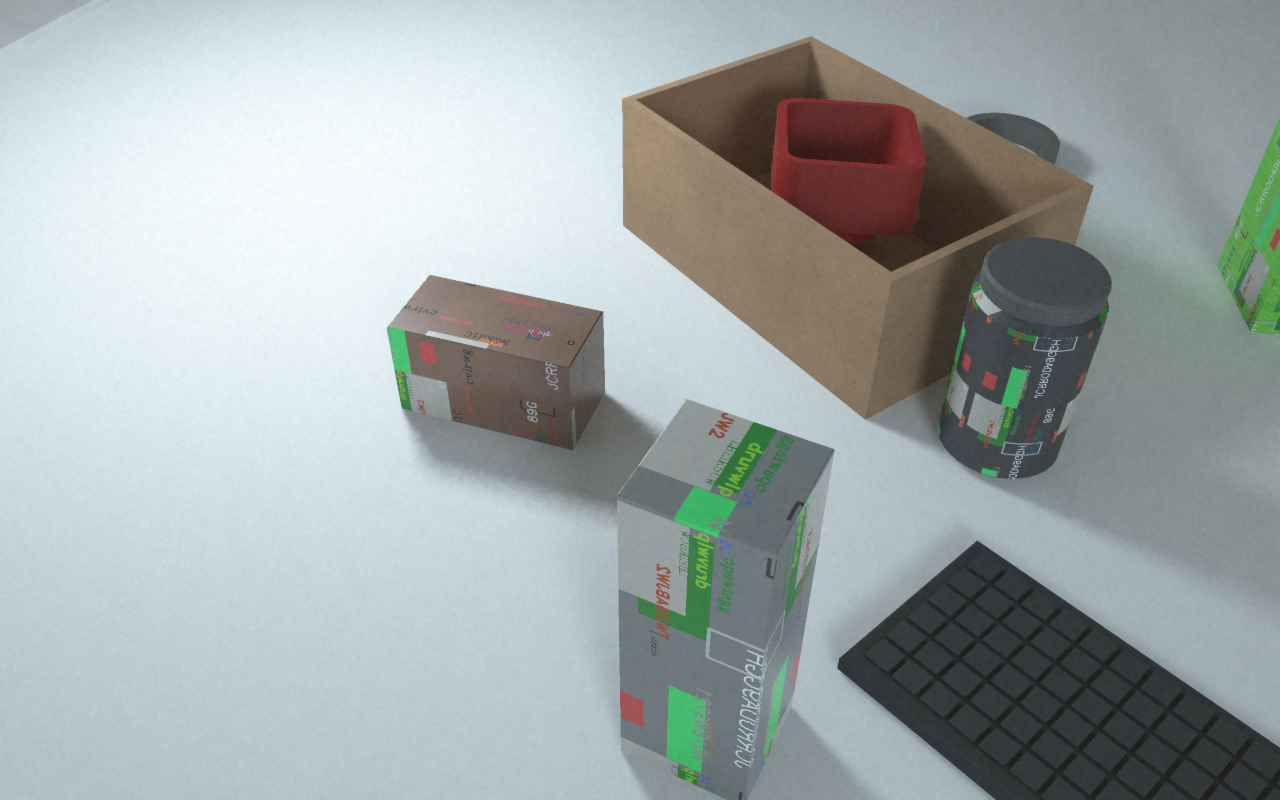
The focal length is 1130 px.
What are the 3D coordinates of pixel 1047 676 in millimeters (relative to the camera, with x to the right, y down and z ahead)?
(224, 152, 618)

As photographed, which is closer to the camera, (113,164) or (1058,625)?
(1058,625)

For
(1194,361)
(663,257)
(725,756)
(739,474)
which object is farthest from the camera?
(663,257)

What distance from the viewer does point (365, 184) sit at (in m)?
1.025

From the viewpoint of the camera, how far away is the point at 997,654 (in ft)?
2.073

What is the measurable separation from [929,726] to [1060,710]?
0.239ft

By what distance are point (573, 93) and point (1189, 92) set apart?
0.635 meters

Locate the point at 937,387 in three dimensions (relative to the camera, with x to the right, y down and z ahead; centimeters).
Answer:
(21.7, -0.9, 82.1)

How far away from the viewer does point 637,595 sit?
1.659 ft

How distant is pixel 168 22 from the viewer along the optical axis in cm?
128.2

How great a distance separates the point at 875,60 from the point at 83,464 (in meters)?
0.878

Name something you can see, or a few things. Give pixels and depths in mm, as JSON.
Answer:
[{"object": "jar", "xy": [1023, 356], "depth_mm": 678}, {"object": "bin", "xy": [849, 184], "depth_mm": 806}]

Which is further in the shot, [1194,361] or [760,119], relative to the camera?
[760,119]

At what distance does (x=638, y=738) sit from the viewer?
1.920 ft

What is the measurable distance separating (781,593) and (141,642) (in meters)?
0.394

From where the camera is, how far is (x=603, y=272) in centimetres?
92.5

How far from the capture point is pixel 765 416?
0.797 m

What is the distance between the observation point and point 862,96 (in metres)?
0.947
